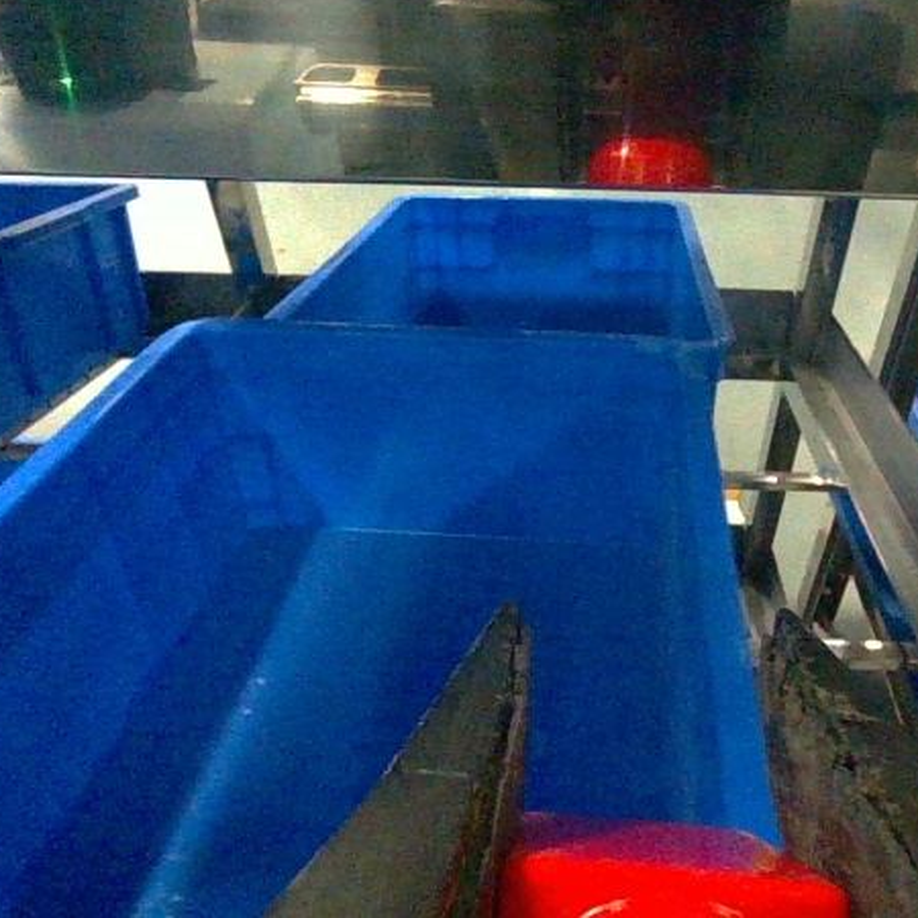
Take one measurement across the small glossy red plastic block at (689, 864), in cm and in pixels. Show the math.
Real size ~ 3.1 cm
Edge pixels: (504, 864), (802, 864)
Size in the image = 802 - 504 = 298 px
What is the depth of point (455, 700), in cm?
8.0
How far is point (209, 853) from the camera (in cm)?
39.9
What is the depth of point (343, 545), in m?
0.58
